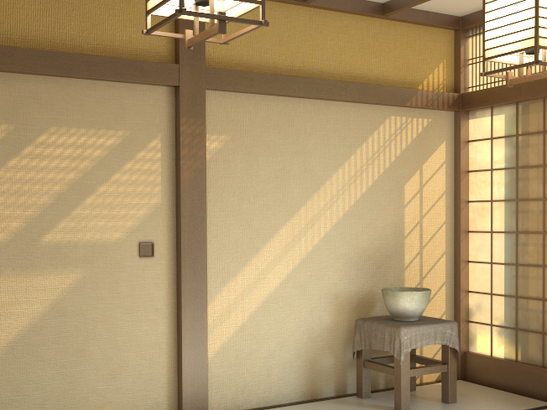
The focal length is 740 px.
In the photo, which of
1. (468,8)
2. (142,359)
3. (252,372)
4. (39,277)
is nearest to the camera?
(39,277)

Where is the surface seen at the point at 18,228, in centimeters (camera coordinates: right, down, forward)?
(-153, 14, 446)

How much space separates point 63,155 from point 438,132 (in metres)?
3.09

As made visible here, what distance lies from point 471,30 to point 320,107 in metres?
1.61

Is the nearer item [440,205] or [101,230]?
[101,230]

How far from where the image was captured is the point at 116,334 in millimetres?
4748

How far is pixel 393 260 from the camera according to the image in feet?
19.3

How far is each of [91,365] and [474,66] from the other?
3.85 metres

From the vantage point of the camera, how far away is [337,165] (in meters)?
5.64

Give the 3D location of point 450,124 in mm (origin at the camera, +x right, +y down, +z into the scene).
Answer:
(1464, -666, 6221)

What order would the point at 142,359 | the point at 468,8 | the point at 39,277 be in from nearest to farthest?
the point at 39,277
the point at 142,359
the point at 468,8

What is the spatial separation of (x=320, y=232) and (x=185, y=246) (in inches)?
44.3

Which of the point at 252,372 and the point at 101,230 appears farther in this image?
the point at 252,372

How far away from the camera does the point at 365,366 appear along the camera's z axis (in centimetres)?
545

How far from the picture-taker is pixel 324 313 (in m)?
5.56

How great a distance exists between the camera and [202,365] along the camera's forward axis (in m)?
4.96

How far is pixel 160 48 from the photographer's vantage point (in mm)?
4937

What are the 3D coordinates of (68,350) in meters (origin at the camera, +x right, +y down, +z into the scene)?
(-1.28, 0.90, 4.59)

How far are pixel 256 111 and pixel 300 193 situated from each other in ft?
2.23

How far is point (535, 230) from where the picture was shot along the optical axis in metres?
5.62

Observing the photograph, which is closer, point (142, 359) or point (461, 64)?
point (142, 359)

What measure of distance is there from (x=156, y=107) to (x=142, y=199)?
0.62m

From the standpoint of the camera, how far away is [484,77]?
6.08m
